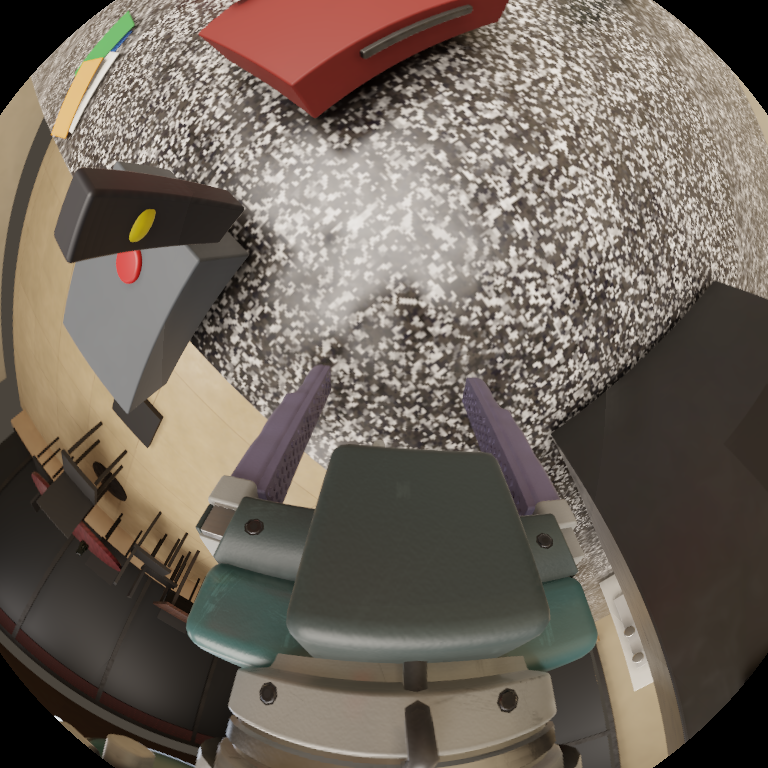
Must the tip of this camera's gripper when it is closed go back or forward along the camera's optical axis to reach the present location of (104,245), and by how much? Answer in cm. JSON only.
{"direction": "back", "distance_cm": 12.6}

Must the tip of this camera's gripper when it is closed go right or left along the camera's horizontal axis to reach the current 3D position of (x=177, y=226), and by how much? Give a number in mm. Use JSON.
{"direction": "left", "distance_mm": 79}

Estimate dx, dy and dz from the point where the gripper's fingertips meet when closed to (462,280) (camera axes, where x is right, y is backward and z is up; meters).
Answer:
(0.051, -0.030, 0.078)

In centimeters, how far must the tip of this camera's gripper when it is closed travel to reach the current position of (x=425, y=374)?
7.1

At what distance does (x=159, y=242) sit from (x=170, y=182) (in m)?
0.021

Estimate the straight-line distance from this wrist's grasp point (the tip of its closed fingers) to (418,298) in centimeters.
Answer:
7.7

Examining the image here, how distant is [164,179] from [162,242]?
0.89 inches

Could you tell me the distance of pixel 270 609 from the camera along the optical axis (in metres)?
0.036

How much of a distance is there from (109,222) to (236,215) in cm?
6.5

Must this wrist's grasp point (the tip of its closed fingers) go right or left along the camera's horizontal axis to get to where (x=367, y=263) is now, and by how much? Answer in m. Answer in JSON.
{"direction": "left", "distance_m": 0.021}

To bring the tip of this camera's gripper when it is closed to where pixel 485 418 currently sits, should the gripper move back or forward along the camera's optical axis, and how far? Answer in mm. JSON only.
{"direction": "back", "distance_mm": 43}

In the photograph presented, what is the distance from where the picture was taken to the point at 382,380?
9.39 inches

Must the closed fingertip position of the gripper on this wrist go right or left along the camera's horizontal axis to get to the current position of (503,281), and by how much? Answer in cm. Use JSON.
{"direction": "right", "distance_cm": 8.4}

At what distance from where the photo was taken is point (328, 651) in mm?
22

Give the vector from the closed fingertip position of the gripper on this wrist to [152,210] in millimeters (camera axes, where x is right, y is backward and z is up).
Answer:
(-75, 118, 50)

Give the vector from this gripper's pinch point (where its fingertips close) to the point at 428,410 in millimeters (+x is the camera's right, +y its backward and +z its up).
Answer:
(31, -81, -24)

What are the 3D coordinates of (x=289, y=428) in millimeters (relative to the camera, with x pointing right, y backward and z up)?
(-37, -106, -17)

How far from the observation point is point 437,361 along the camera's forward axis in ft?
0.750

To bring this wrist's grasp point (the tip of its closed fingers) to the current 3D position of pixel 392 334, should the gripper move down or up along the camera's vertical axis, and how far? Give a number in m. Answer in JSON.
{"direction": "up", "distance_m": 0.039}

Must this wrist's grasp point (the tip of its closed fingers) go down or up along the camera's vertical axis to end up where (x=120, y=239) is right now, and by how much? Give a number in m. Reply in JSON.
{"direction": "up", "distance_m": 0.041}
